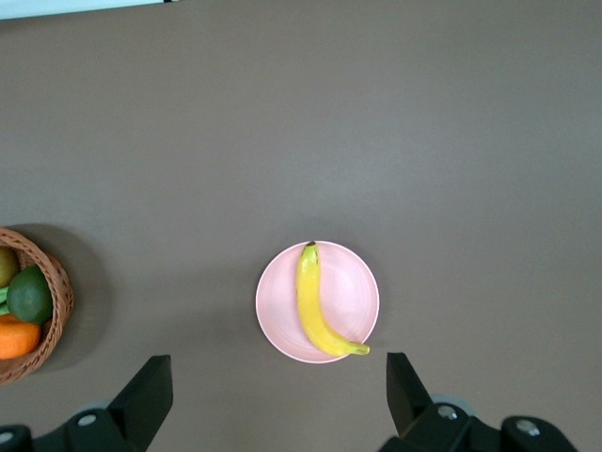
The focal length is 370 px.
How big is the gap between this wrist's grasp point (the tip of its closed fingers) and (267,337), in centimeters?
43.7

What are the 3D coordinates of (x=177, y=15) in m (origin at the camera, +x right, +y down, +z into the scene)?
(-0.204, -0.343, 0.584)

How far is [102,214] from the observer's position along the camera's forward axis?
59.9cm

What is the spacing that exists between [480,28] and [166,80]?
515 millimetres

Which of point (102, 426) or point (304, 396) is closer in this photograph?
point (102, 426)

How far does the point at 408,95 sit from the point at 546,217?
0.302 meters

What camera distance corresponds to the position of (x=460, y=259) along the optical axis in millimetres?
596

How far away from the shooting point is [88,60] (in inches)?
23.17

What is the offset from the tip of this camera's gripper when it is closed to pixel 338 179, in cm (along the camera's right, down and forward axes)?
(6.7, -13.8, 42.9)

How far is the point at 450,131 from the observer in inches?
23.14

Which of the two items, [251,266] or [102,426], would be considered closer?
[102,426]

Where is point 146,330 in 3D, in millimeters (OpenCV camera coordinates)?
(-263, 172, 607)

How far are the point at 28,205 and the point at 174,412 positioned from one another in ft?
1.390

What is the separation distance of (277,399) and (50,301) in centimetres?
39.0

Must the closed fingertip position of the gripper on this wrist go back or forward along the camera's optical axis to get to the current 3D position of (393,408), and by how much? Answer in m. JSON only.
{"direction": "back", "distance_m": 0.027}

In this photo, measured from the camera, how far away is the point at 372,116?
58.8 centimetres

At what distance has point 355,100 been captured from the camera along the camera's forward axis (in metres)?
0.587

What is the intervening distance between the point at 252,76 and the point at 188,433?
605mm

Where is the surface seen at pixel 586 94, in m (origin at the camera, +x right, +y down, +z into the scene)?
(0.458, -0.215, 0.583)

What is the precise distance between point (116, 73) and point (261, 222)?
13.39 inches

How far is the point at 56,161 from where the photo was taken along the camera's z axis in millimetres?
596

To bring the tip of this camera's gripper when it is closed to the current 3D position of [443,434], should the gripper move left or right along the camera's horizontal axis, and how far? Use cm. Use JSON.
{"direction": "right", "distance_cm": 4.7}

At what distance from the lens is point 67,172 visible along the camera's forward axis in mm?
597

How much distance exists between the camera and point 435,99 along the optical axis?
0.586 m

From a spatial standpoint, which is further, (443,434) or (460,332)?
(460,332)
